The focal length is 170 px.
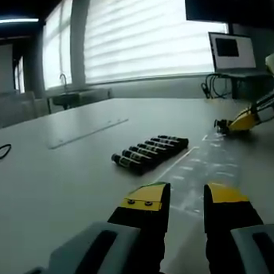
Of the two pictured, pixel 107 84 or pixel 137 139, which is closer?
pixel 137 139

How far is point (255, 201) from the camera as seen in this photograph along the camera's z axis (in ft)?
0.508

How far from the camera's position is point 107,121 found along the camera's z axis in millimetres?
693

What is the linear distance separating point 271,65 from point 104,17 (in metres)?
2.403

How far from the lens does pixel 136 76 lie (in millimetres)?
1827

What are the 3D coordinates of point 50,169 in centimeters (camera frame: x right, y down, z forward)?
(-21.6, 8.1, 37.3)

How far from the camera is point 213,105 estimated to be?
71.0cm

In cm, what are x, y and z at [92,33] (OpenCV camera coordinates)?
(-76.4, -148.4, 214.3)

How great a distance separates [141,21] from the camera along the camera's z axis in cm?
158.4

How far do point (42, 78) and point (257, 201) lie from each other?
16.113ft

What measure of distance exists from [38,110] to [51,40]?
1638 mm

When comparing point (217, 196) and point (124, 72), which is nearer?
point (217, 196)

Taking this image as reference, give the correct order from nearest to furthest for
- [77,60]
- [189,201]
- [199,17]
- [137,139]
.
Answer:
[189,201] → [137,139] → [199,17] → [77,60]

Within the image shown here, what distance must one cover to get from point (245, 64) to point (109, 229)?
117.4 centimetres

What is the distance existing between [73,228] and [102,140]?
1.193 ft

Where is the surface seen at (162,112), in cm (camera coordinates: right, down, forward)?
(10.9, -10.2, 70.4)

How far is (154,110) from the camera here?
0.758 metres

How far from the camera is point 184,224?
16.2 centimetres

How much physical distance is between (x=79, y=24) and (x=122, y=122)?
2.591 m

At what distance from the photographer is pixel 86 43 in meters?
2.275

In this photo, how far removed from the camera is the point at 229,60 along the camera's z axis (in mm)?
841

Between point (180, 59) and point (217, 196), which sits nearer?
point (217, 196)

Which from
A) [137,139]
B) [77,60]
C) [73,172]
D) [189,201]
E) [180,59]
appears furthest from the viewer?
[77,60]
